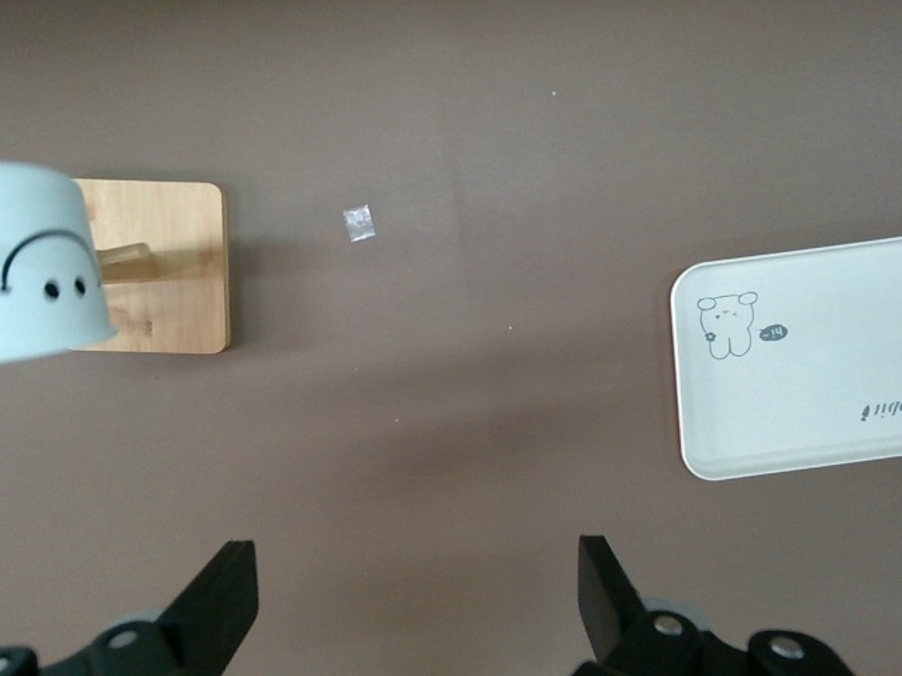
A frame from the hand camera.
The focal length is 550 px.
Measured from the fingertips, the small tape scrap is 400 mm away.
